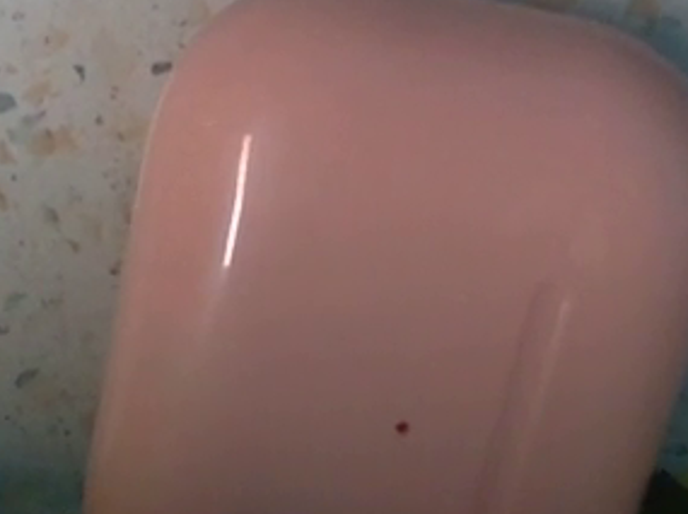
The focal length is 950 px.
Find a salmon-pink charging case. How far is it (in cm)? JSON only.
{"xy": [433, 220], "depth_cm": 6.6}
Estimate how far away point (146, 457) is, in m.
0.07
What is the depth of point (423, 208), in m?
0.07
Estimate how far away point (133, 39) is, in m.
0.08
